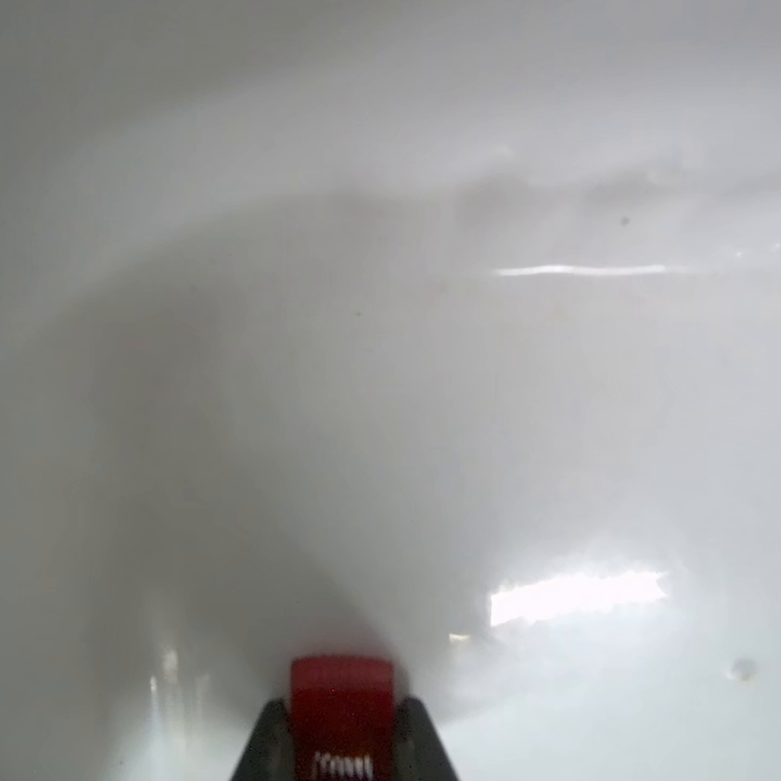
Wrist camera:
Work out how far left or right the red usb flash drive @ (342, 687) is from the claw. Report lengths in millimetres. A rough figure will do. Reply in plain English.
3 mm left or so.
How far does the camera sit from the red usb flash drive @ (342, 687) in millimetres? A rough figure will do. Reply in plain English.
I'd estimate 94 mm.
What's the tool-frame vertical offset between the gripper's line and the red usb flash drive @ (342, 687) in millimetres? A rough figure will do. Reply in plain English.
Go 7 mm up.
